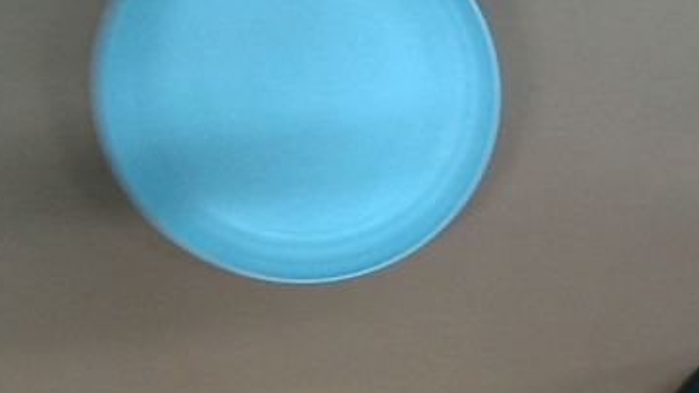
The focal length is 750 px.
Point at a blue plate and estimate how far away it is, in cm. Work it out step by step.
Pixel: (295, 72)
Endpoints: (93, 88), (497, 88)
Size in pixels = 497 - 93 = 404 px
Actual size ~ 21.0 cm
Depth = focal length * actual size / size in pixels = 750 * 21.0 / 404 = 39.0 cm
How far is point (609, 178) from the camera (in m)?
0.423
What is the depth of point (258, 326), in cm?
46.2
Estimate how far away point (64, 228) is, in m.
0.427
